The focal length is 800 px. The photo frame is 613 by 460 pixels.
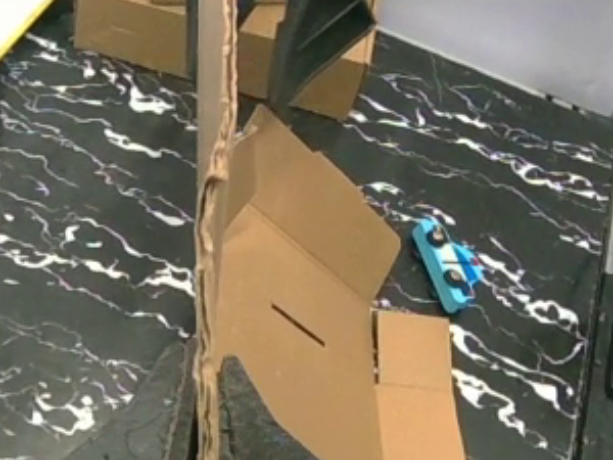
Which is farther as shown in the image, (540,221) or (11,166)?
(540,221)

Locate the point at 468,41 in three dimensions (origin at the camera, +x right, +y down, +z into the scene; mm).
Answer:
(168, -197, 877)

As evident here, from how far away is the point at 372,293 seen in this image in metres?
0.62

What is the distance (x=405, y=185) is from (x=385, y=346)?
0.18m

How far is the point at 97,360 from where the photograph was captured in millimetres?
529

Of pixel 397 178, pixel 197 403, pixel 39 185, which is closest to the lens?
pixel 197 403

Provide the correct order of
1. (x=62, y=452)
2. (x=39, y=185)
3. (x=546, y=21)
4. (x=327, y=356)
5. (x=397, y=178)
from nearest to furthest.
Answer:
(x=62, y=452) < (x=327, y=356) < (x=39, y=185) < (x=397, y=178) < (x=546, y=21)

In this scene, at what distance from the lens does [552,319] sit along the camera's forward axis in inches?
26.08

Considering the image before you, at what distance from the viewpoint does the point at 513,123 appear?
814mm

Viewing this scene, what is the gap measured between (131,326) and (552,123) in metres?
0.49

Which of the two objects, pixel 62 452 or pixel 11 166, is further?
pixel 11 166

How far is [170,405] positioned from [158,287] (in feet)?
1.57

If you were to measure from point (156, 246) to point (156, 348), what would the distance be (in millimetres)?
90

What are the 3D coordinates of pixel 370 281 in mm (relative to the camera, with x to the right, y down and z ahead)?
(47, 39, 614)

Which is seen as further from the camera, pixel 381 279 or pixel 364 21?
pixel 381 279

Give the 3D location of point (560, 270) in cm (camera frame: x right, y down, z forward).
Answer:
(21.3, 3.5, 70.2)

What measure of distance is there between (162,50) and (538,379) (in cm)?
41.9

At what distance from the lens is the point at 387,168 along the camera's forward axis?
72.6cm

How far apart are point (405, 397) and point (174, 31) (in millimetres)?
370

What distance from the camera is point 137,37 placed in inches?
27.93

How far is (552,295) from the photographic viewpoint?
67.9cm

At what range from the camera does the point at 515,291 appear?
67.2 cm

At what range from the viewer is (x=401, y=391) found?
568mm
